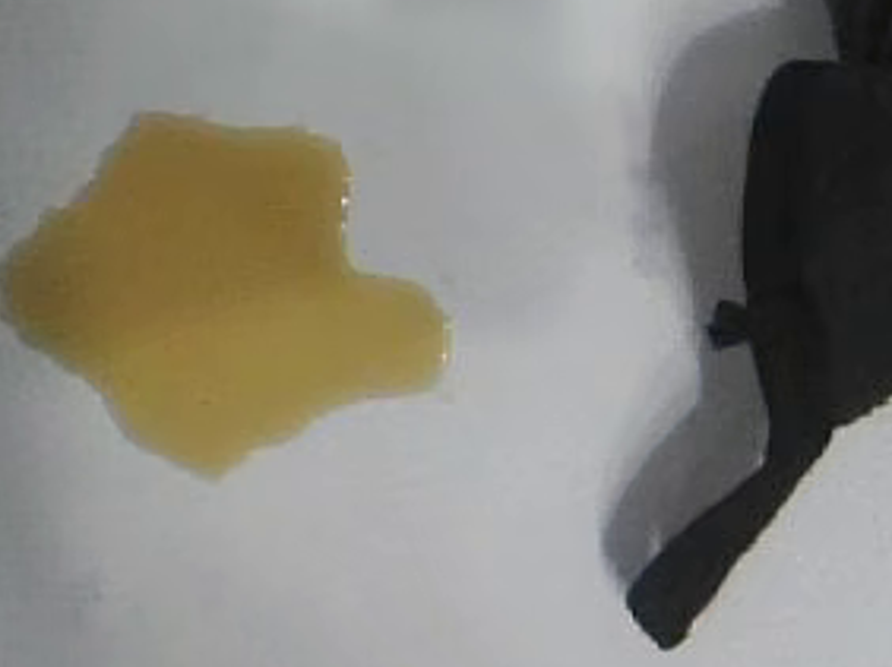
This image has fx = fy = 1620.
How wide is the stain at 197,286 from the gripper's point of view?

roughly 59 millimeters

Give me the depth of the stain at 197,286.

Roughly 276 millimeters from the viewpoint.

